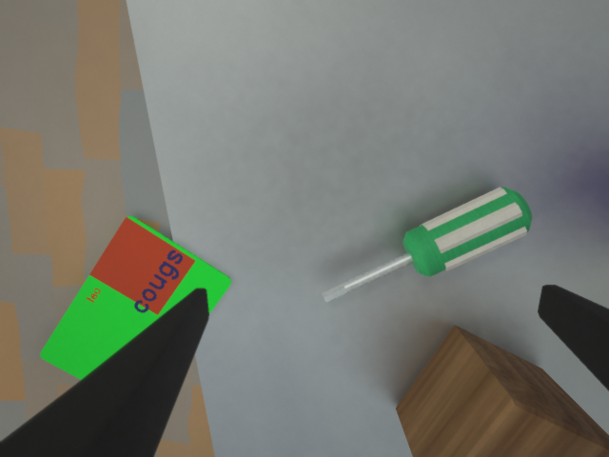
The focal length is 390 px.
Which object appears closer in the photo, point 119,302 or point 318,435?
point 119,302

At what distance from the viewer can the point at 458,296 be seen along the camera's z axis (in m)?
0.184

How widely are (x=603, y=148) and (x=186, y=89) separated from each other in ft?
0.581

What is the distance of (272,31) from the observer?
151mm

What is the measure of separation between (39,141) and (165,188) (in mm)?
53

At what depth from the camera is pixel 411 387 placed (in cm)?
19.5

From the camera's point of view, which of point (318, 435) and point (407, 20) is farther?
point (318, 435)

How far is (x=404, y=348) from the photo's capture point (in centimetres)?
19.1

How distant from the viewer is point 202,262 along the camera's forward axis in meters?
0.175

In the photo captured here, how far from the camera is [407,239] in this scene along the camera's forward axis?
0.162 metres

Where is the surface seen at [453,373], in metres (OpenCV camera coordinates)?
(0.066, 0.064, 0.172)

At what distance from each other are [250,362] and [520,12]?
18.9 cm

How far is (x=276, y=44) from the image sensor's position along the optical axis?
5.98 inches

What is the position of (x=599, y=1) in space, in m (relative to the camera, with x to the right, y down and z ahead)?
(0.114, -0.088, 0.151)

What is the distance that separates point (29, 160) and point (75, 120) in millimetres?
27

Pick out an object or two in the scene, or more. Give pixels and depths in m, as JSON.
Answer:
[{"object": "card", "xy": [127, 296], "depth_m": 0.178}, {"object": "screwdriver", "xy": [454, 238], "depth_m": 0.153}, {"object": "block", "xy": [493, 407], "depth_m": 0.144}]

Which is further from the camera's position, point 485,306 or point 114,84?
point 485,306

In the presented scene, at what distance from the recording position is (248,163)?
0.164m
